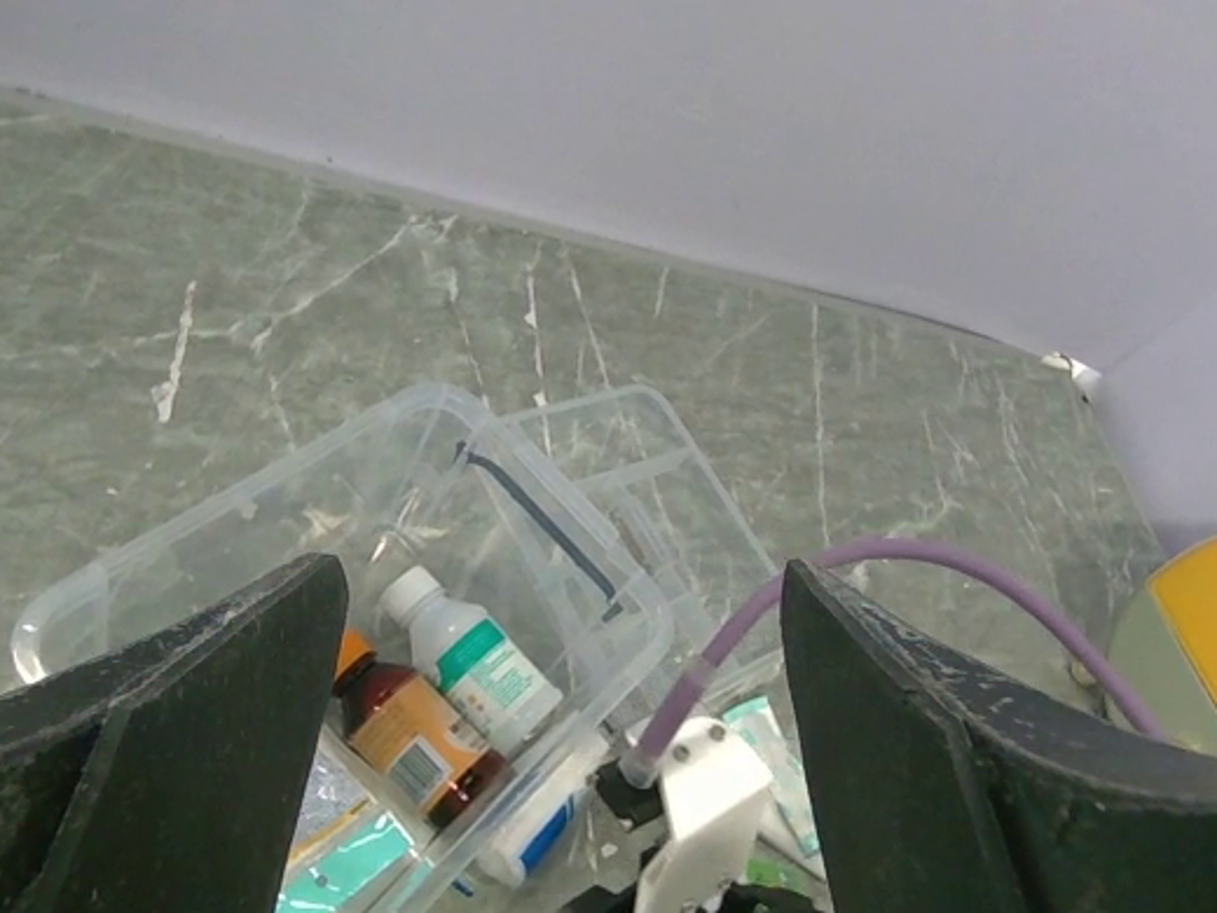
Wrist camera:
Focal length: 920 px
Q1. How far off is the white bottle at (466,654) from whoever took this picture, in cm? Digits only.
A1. 44.2

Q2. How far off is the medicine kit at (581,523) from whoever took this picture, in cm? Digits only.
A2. 41.6

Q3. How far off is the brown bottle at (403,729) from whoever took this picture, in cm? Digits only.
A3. 40.9

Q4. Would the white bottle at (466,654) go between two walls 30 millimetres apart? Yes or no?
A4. No

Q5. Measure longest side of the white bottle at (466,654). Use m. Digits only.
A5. 0.101

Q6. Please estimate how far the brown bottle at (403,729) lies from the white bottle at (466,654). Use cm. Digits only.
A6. 4.9

